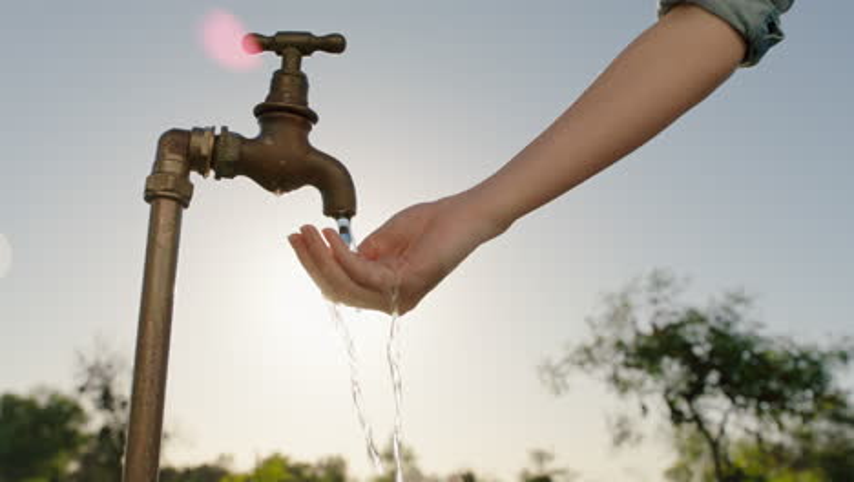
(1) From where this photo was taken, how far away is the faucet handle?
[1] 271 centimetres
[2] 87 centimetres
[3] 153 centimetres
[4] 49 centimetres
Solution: 2
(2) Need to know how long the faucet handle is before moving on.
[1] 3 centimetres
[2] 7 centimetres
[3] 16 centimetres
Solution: 2
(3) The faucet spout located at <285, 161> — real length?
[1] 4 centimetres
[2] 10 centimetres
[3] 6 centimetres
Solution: 2
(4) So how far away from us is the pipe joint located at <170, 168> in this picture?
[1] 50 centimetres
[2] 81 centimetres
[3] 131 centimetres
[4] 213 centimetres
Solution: 2
